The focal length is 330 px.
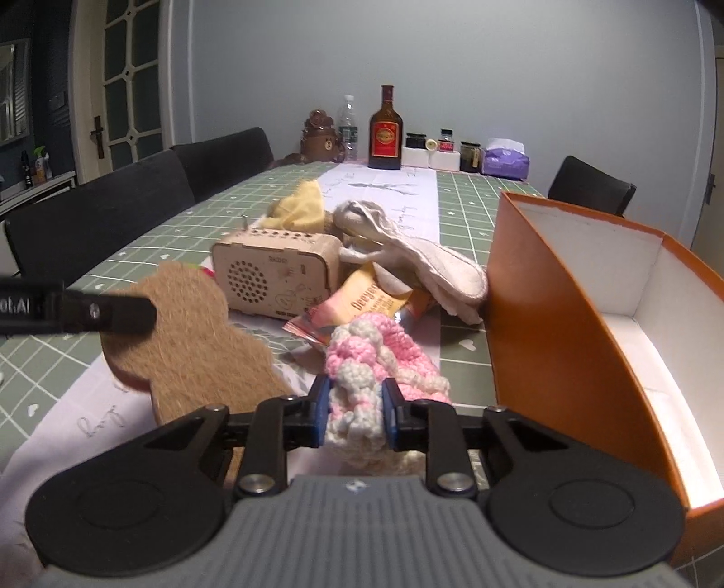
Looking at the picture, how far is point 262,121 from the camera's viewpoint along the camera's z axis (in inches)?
42.29

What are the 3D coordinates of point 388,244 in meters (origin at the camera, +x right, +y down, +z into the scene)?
(0.026, -0.049, 0.266)

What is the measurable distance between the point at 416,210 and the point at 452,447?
0.569 m

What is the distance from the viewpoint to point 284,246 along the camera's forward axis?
10.51 inches

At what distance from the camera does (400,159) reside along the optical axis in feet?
3.028

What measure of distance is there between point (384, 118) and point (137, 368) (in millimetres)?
931

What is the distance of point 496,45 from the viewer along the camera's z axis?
779 millimetres

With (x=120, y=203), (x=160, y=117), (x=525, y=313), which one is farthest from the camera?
(x=160, y=117)

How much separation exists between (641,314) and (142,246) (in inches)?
28.04

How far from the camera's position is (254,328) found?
0.295 m

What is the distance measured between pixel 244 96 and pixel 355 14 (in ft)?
1.649

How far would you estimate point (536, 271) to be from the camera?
0.598 feet

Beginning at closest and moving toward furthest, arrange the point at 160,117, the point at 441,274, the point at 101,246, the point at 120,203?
the point at 441,274 < the point at 101,246 < the point at 120,203 < the point at 160,117

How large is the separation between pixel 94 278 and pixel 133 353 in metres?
0.358

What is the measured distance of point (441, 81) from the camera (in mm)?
894

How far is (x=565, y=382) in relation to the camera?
129 millimetres

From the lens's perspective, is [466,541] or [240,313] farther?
[240,313]

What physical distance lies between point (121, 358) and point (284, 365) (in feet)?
0.454

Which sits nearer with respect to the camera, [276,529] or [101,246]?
[276,529]

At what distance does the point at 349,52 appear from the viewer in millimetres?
892

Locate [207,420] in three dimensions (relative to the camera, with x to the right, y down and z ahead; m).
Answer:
(-0.040, 0.031, 0.081)

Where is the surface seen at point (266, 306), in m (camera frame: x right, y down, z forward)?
(-0.081, 0.001, 0.298)

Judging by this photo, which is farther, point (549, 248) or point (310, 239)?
point (310, 239)
